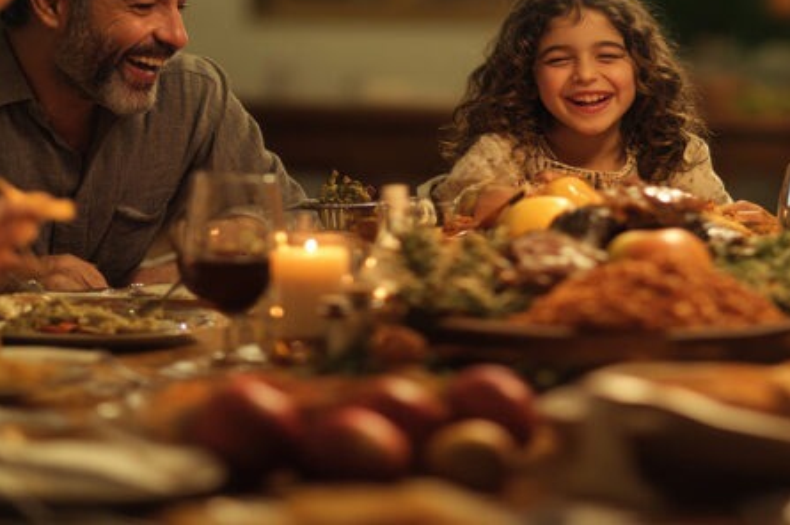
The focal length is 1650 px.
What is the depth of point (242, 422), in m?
1.304
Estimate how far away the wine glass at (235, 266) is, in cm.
186.0
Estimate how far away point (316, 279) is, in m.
1.943
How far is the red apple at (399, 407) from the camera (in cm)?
133.6
